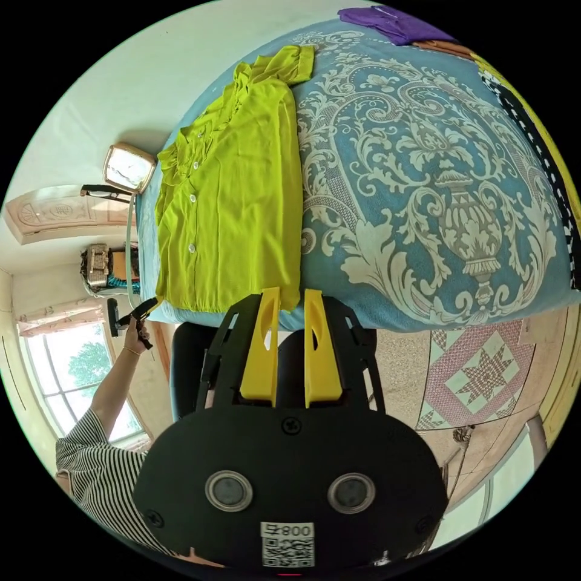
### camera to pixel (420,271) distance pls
~16.6 cm

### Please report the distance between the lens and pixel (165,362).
~327.4 cm

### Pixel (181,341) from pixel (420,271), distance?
~66.9 cm

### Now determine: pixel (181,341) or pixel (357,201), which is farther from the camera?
pixel (181,341)

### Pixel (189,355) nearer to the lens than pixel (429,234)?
no

